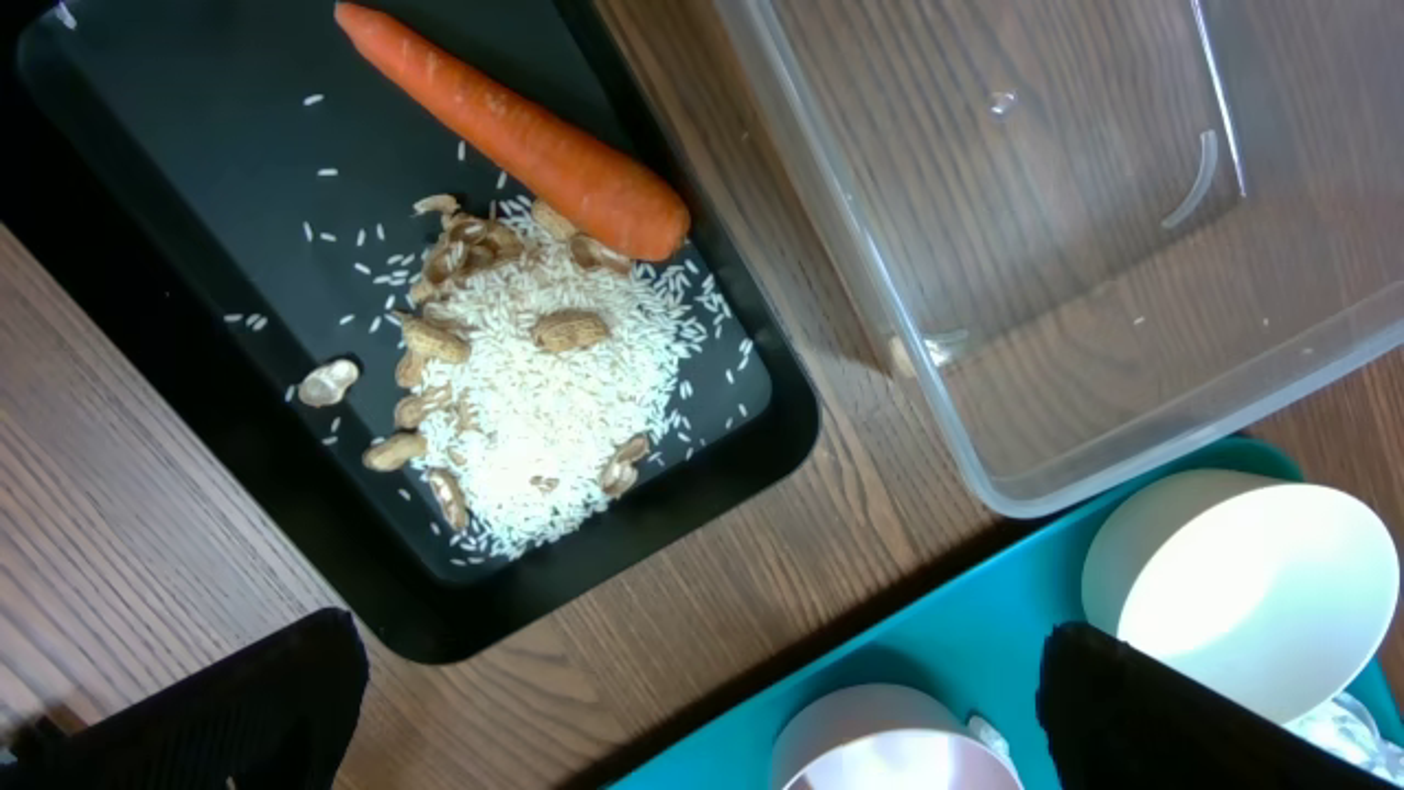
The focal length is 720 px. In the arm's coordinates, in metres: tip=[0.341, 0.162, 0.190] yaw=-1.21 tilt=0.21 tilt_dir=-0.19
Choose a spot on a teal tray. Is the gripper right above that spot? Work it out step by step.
Teal tray: pixel (957, 646)
Where the gripper would land: (648, 349)
Gap right in the image ≈ 0.144 m
Gap up in the image ≈ -0.145 m
Image right, in the arm's axes = (cos(yaw), sin(yaw)) = (cos(-1.21), sin(-1.21)) = (0.353, -0.936)
Image up, in the arm's axes = (-sin(yaw), cos(yaw)) = (0.936, 0.353)
Move = gap right · image right + gap up · image up = 0.144 · (0.353, -0.936) + (-0.145) · (0.936, 0.353) = (-0.085, -0.186) m
Goal = tip + move = (0.341, 0.162) + (-0.085, -0.186) = (0.256, -0.024) m
Distance to move = √((-0.085)² + (-0.186)²) = 0.205 m
Lined up (within 0.02 m)? 0.205 ≥ 0.02, so no
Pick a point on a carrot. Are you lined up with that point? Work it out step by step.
Carrot: pixel (621, 205)
Where the gripper would land: (648, 349)
Gap right in the image ≈ -0.009 m
Gap up in the image ≈ 0.055 m
Image right, in the arm's axes = (cos(yaw), sin(yaw)) = (cos(-1.21), sin(-1.21)) = (0.353, -0.936)
Image up, in the arm's axes = (-sin(yaw), cos(yaw)) = (0.936, 0.353)
Move = gap right · image right + gap up · image up = -0.009 · (0.353, -0.936) + 0.055 · (0.936, 0.353) = (0.048, 0.028) m
Goal = tip + move = (0.341, 0.162) + (0.048, 0.028) = (0.389, 0.190) m
Distance to move = √(0.048² + 0.028²) = 0.056 m
Lined up (within 0.02 m)? 0.056 ≥ 0.02, so no
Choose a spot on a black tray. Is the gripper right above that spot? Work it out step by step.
Black tray: pixel (167, 240)
Where the gripper would land: (648, 349)
Gap right in the image ≈ -0.173 m
Gap up in the image ≈ 0.042 m
Image right, in the arm's axes = (cos(yaw), sin(yaw)) = (cos(-1.21), sin(-1.21)) = (0.353, -0.936)
Image up, in the arm's axes = (-sin(yaw), cos(yaw)) = (0.936, 0.353)
Move = gap right · image right + gap up · image up = -0.173 · (0.353, -0.936) + 0.042 · (0.936, 0.353) = (-0.022, 0.177) m
Goal = tip + move = (0.341, 0.162) + (-0.022, 0.177) = (0.319, 0.339) m
Distance to move = √((-0.022)² + 0.177²) = 0.178 m
Lined up (within 0.02 m)? 0.178 ≥ 0.02, so no
